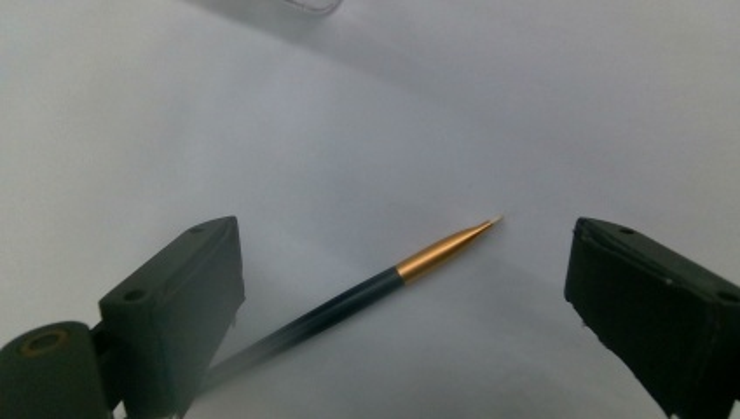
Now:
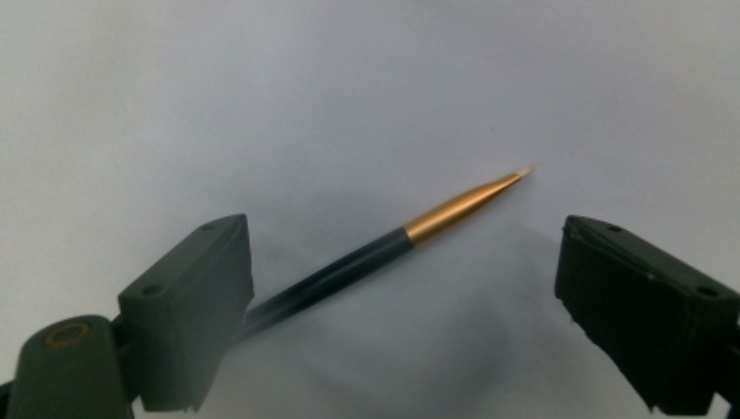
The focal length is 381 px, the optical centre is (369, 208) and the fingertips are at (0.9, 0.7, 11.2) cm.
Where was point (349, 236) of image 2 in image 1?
[335, 280]
